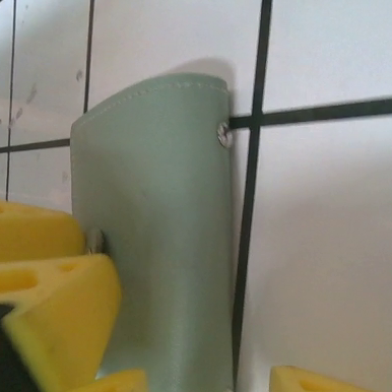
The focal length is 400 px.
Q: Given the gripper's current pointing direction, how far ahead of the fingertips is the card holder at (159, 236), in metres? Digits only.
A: 0.04
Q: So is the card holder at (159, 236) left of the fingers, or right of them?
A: left
